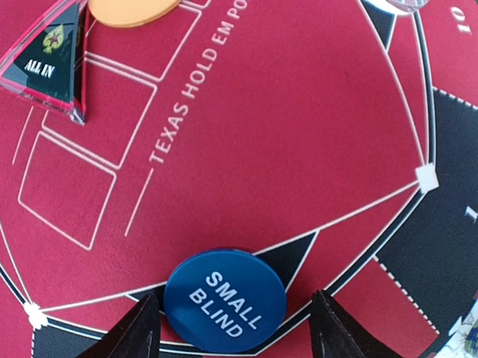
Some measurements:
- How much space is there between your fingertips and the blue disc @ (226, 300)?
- 0.006 m.
